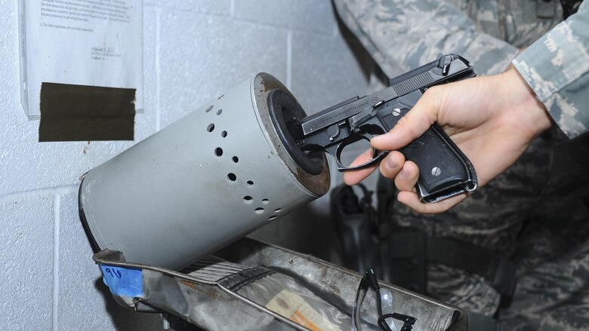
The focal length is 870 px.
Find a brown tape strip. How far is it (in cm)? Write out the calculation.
Position in the image: (86, 113)
Edge pixels: (41, 111), (134, 114)
Size in pixels = √((134 - 41)² + (114 - 111)²) = 93 px
Physical size ≈ 10.0 cm
Distance = focal length · physical size / size in pixels = 870 · 10.0 / 93 = 93.5 cm
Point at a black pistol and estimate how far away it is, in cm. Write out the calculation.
Position in the image: (385, 116)
Edge pixels: (284, 119), (470, 161)
Size in pixels = √((470 - 284)² + (161 - 119)²) = 191 px
Physical size ≈ 18.6 cm
Distance = focal length · physical size / size in pixels = 870 · 18.6 / 191 = 84.7 cm
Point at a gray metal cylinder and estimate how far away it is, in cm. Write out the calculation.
Position in the image: (199, 182)
Edge pixels: (88, 231), (324, 157)
Size in pixels = √((324 - 88)² + (231 - 157)²) = 247 px
Physical size ≈ 23.8 cm
Distance = focal length · physical size / size in pixels = 870 · 23.8 / 247 = 83.8 cm
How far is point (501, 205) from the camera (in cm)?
124.0
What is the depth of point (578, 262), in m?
1.345
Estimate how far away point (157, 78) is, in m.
1.015
